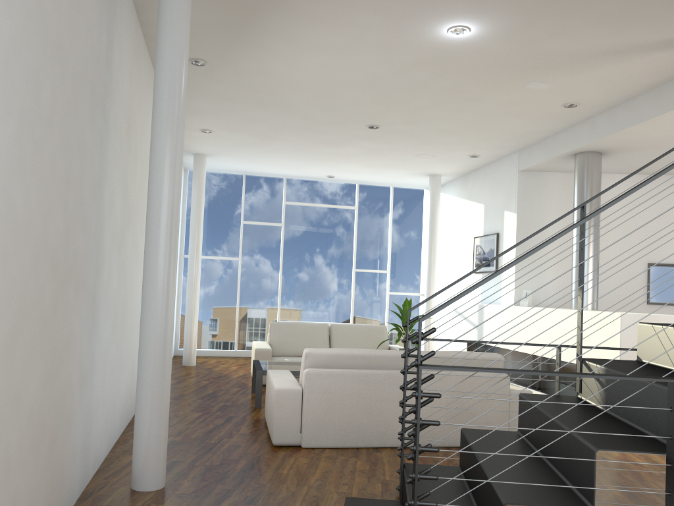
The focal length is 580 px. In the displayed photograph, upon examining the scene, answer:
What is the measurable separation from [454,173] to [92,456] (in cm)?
549

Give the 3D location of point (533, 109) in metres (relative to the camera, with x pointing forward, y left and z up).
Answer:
(4.60, -1.55, 1.25)

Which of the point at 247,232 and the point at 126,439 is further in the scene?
the point at 247,232

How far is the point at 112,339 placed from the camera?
304 cm

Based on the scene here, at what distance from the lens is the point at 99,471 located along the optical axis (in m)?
2.78

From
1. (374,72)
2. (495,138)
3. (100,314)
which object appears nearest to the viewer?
(100,314)

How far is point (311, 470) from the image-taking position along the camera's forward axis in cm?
294

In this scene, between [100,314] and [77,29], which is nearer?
[77,29]

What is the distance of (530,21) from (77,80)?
92.0 inches

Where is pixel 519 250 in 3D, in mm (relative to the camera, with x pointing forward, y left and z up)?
(5850, -1831, 183)

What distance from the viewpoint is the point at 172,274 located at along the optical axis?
2.62 meters

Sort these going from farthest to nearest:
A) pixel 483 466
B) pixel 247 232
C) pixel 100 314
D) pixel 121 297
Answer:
1. pixel 247 232
2. pixel 121 297
3. pixel 100 314
4. pixel 483 466

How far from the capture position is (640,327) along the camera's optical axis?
8.16 feet

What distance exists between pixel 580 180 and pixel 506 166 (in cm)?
120

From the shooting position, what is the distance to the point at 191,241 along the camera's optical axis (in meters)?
6.60

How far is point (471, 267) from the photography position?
685cm

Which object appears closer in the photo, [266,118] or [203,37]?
[203,37]

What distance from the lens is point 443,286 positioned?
7.65m

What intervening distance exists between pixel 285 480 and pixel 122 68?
7.13 feet

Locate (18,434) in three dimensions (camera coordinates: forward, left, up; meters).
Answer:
(1.64, 0.89, -0.47)

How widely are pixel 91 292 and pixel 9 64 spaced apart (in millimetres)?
1233

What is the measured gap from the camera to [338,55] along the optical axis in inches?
146

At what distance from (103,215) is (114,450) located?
4.34ft
